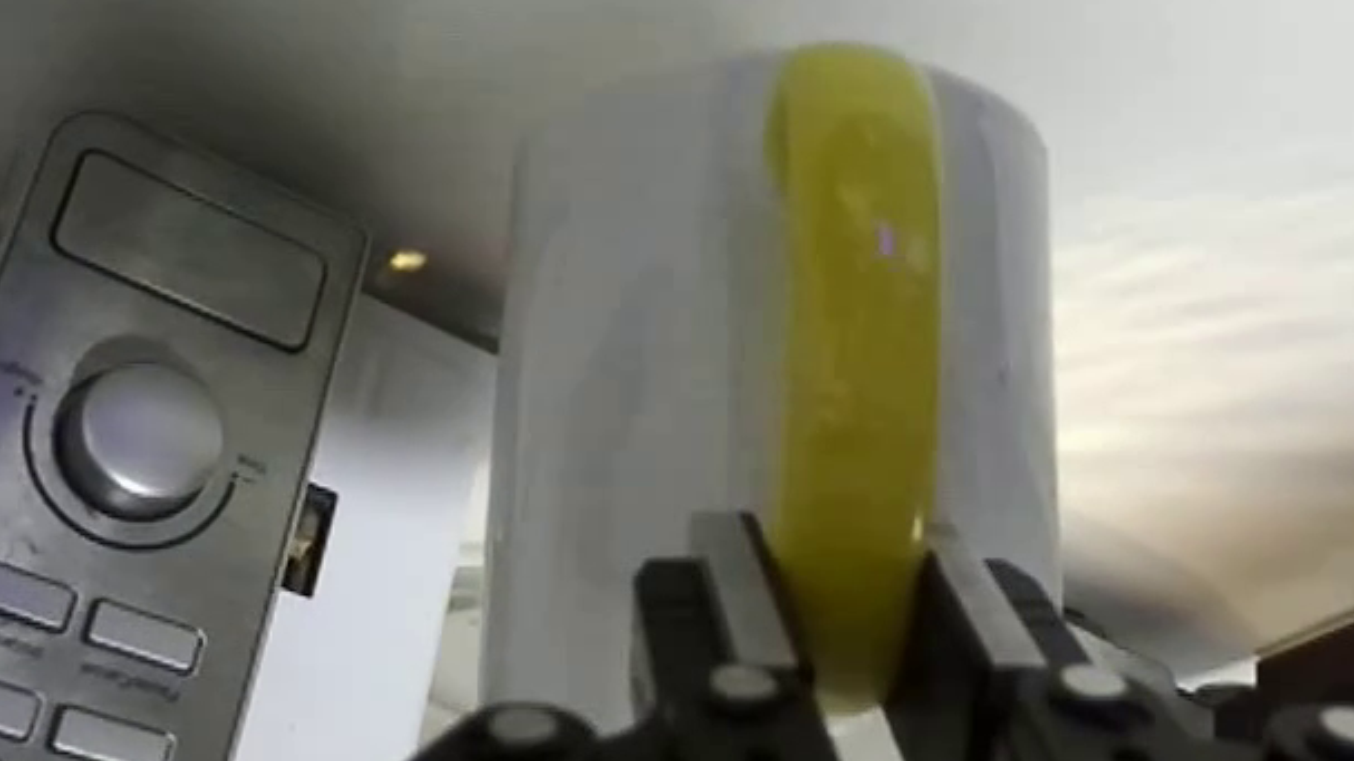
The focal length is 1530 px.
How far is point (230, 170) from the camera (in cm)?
35.0
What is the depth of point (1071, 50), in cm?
29.2
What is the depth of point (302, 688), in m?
0.352
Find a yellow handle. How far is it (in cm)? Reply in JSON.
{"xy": [850, 123], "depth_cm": 16.1}
